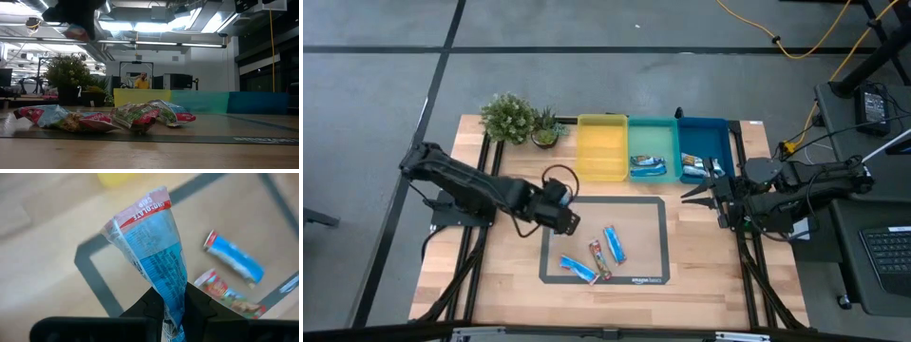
<question>How much distance separates the camera from the spot at x=246, y=269?
[A] 10.6 inches [B] 22.1 inches</question>
<answer>[A] 10.6 inches</answer>
<question>The spot at x=80, y=179 and the blue bar located at x=150, y=253: which of them is farther from the lens?
[A] the spot at x=80, y=179 [B] the blue bar located at x=150, y=253</question>
<answer>[A] the spot at x=80, y=179</answer>
<question>So how far away from us is the spot at x=271, y=255 in this picture?
[A] 2.9 inches [B] 12.5 inches [C] 6.0 inches [D] 1.4 inches</question>
<answer>[B] 12.5 inches</answer>
<question>What is the depth value of the spot at x=269, y=298?
[A] 7.4 inches [B] 12.1 inches</question>
<answer>[B] 12.1 inches</answer>
